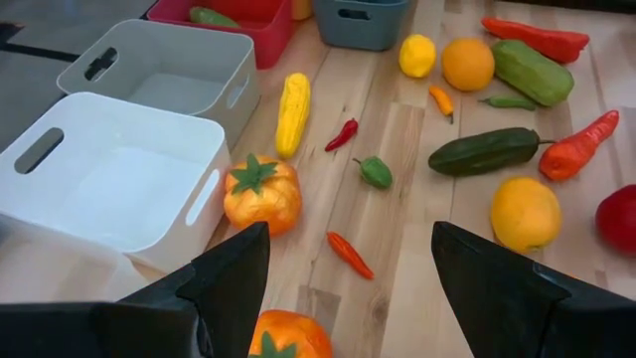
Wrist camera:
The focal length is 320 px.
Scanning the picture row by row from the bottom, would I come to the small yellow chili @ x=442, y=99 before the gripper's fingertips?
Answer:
No.
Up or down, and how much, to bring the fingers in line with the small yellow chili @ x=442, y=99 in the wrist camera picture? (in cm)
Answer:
Up by 1.4 cm.
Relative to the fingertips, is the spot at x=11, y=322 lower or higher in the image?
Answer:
Lower.
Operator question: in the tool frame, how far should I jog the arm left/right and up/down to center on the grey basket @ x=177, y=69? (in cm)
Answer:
Left by 21.8 cm; up by 5.1 cm.
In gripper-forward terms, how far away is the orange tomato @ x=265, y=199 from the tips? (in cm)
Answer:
Roughly 16.5 cm.
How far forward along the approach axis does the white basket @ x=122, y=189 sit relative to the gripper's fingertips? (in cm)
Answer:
Roughly 24.2 cm.
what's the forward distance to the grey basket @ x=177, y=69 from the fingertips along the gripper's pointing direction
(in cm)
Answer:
Roughly 39.0 cm.
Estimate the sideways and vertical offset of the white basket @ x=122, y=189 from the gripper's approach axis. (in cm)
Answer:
Left by 23.7 cm; down by 7.6 cm.
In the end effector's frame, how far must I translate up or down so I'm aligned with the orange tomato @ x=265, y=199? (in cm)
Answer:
Down by 5.6 cm.
